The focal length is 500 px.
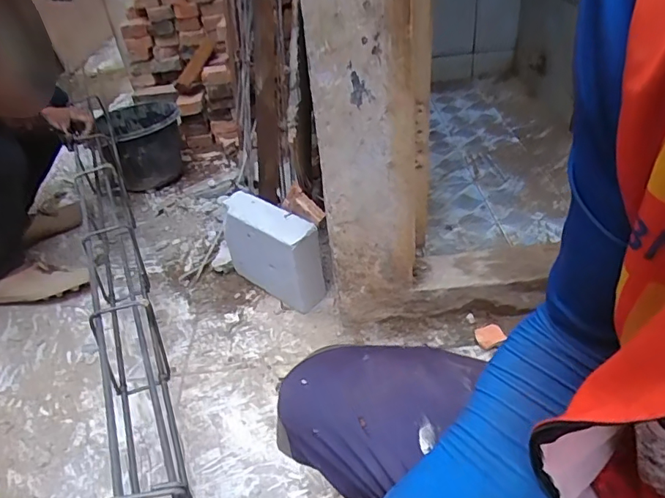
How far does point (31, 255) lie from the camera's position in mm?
1338

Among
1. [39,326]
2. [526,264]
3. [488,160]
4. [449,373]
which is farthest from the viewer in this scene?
[488,160]

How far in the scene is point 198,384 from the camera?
95.4cm

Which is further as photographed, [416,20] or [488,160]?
[488,160]

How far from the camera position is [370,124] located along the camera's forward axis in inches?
29.78

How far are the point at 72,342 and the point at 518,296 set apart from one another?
3.095 feet

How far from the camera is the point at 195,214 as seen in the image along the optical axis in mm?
1404

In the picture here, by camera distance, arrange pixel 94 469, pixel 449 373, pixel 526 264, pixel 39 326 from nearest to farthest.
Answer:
pixel 449 373
pixel 94 469
pixel 526 264
pixel 39 326

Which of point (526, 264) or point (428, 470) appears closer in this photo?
point (428, 470)

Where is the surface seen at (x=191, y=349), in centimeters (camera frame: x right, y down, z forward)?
(-29.1, 20.8, 103.0)

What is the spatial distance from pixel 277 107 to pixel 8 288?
29.96 inches

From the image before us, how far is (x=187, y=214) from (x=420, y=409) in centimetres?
109.0

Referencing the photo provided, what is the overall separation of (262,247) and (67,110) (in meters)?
0.507

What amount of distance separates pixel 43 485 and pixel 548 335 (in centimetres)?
84.2

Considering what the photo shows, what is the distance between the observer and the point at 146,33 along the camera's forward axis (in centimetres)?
168.7

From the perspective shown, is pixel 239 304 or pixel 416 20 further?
pixel 239 304

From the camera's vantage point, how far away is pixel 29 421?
0.918 m

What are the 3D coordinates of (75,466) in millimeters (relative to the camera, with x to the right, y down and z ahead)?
(-433, 367, 844)

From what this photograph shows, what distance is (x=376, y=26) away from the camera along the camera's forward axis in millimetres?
675

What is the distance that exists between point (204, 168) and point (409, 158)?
3.311ft

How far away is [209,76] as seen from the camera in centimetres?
163.7

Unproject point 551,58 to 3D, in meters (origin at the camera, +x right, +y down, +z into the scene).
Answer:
(0.784, -0.682, 1.786)

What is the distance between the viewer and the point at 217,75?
163.8cm
